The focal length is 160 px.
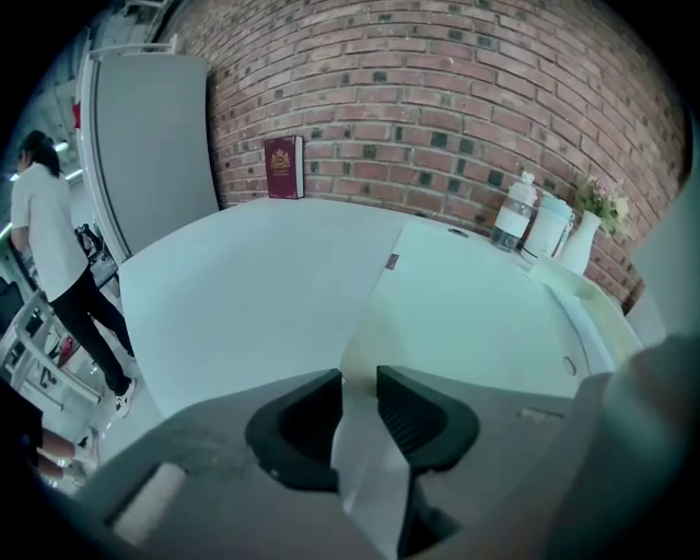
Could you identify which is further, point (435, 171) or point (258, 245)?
point (435, 171)

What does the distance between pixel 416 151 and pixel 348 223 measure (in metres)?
0.292

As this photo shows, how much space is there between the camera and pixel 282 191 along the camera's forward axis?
0.542 m

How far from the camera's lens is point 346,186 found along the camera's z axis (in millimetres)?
506

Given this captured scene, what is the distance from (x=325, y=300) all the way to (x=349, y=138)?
0.511 m

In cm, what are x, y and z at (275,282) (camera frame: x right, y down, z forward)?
(-10.5, 0.0, 20.9)

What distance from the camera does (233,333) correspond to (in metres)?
0.146

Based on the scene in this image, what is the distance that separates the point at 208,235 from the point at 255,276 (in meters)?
0.252

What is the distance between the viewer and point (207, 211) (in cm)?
65.1

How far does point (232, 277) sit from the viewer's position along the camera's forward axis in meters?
0.210

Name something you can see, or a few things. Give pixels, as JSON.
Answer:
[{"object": "person", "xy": [45, 252]}]

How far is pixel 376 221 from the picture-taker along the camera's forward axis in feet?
1.320

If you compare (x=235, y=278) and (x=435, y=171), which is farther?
(x=435, y=171)

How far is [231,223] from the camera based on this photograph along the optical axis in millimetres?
365

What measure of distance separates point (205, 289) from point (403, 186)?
532 millimetres

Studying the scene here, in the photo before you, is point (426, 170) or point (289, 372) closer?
point (289, 372)

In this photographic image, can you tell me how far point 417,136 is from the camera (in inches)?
13.60

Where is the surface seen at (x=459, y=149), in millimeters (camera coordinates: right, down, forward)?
(283, -357, 323)
